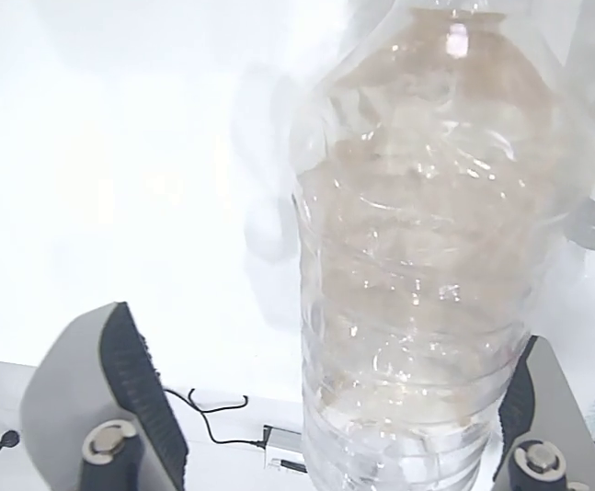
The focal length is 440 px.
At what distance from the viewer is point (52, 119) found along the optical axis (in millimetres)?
162

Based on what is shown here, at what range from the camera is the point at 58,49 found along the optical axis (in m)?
0.149

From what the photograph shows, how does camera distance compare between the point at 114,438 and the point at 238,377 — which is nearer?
the point at 114,438

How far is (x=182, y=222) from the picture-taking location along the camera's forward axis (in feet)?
0.563

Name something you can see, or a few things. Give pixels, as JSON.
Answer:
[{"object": "clear bottle", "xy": [423, 253]}]

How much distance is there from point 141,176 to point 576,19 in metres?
0.138

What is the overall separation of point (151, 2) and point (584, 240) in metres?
0.131

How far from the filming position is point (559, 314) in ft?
0.372

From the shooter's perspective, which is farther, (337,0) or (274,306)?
(274,306)

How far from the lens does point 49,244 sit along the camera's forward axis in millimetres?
194

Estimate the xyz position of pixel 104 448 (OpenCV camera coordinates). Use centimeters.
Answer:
(-3.8, 3.9, 8.1)

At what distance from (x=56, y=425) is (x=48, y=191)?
11.6cm

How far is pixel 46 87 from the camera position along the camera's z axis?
6.15 inches

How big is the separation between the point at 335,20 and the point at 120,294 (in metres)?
0.141

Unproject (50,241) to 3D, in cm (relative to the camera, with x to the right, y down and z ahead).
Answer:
(-10.4, -0.1, 19.3)

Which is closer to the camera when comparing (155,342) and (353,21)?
(353,21)

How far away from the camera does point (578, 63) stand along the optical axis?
0.374ft

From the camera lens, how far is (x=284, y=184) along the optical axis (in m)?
0.154
